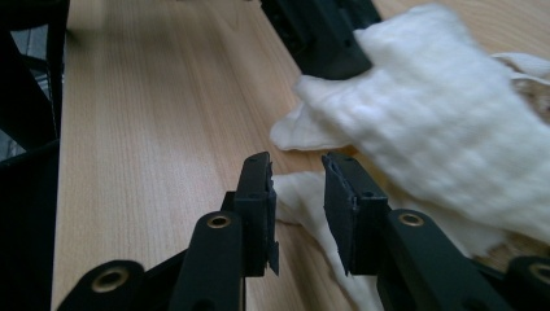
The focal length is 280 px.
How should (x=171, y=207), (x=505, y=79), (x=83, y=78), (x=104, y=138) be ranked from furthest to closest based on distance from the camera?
(x=83, y=78) → (x=104, y=138) → (x=171, y=207) → (x=505, y=79)

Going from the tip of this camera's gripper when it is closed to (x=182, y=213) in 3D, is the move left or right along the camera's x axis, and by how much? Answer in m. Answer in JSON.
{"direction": "left", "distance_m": 0.052}

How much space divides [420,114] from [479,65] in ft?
0.06

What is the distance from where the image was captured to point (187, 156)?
0.490ft

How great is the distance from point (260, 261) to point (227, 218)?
14mm

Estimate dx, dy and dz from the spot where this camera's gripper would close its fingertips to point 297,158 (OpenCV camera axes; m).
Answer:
(0.003, -0.005, 0.030)

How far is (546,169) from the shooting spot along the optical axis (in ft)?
0.23

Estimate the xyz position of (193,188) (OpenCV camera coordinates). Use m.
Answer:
(-0.040, 0.016, 0.139)

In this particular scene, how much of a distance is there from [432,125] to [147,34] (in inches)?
8.12

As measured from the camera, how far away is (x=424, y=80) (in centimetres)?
7.8

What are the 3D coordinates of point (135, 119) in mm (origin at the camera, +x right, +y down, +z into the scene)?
(-82, -21, 166)

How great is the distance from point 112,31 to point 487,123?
0.24 m

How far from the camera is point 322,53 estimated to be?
0.09 meters

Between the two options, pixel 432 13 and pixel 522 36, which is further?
pixel 522 36

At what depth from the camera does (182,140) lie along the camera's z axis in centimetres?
15.5

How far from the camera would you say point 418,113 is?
3.08 inches

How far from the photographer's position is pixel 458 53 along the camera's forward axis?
0.08m

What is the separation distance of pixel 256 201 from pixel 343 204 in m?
0.03

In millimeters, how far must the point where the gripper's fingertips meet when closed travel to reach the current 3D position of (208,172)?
52

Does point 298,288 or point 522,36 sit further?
point 522,36

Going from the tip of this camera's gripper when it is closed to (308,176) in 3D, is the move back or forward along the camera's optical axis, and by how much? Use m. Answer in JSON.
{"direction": "forward", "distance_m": 0.019}

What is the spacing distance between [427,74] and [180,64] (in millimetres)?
156

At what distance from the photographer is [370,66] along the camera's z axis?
0.09 m

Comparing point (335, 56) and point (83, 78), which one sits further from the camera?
point (83, 78)

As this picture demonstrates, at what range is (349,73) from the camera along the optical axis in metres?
0.09

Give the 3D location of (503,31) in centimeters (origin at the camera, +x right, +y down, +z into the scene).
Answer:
(14.2, -7.6, 17.3)

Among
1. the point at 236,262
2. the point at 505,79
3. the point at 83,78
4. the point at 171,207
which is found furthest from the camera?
the point at 83,78
